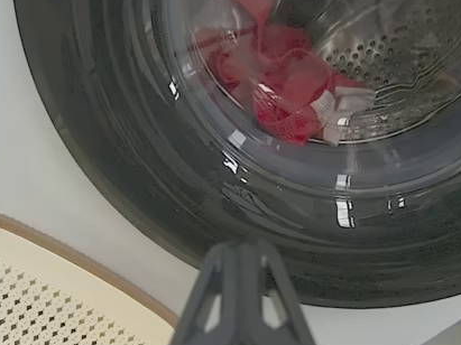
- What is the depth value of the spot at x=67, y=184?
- around 0.478 m
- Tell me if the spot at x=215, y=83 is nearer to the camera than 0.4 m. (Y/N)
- N
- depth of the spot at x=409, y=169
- around 0.450 m
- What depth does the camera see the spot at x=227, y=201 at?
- around 0.427 m
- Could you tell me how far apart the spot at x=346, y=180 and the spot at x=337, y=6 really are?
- around 0.147 m
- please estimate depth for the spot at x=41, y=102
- around 0.436 m
